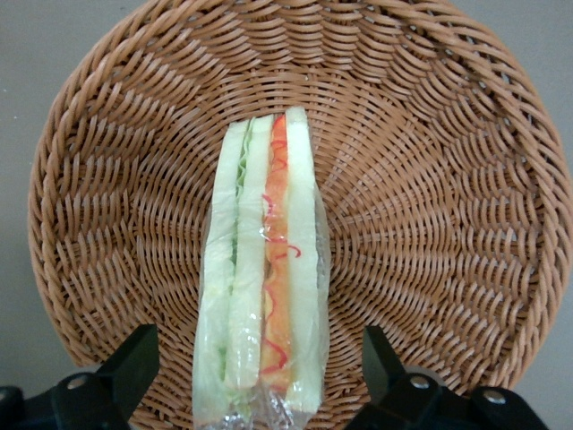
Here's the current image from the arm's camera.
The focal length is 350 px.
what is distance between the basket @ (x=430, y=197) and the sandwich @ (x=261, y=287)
Around 132 mm

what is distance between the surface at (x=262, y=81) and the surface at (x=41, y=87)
Around 147 mm

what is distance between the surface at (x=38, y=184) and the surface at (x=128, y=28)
Around 96 mm

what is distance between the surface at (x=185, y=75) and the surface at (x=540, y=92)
Around 213 mm

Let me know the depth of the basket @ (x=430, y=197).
Around 216 mm

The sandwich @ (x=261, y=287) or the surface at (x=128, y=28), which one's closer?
The sandwich @ (x=261, y=287)

